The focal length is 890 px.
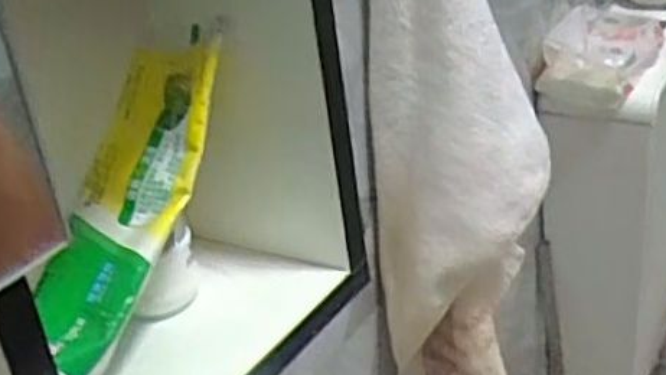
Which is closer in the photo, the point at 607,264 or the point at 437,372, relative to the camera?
the point at 437,372

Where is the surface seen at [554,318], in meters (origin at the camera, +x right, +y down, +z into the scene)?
(0.265, 0.156, 1.057)

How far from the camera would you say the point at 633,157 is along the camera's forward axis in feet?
3.18

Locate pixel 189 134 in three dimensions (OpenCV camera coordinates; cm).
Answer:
(-6.5, -2.4, 40.8)

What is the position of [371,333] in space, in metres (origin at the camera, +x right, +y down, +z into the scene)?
(0.030, 0.117, 0.710)

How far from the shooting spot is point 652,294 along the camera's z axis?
3.682ft

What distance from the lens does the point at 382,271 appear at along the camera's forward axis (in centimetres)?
68.0

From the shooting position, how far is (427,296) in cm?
65.0

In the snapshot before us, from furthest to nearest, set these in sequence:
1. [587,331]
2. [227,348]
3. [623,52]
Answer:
[587,331] > [623,52] > [227,348]

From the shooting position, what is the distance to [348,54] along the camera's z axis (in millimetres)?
616

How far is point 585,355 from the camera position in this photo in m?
1.10

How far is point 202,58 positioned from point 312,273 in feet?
0.39

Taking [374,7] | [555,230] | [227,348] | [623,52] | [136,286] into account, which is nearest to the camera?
[136,286]

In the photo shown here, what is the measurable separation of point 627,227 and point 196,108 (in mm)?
758

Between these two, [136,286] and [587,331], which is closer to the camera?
[136,286]

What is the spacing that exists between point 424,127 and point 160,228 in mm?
267

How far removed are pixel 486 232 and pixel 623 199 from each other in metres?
0.44

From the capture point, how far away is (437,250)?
0.63 m

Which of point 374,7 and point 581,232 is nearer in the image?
point 374,7

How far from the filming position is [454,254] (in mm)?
633

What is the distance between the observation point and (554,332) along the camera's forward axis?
3.492 feet

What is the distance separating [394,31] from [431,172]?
9.9 centimetres

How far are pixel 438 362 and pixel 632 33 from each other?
0.43m
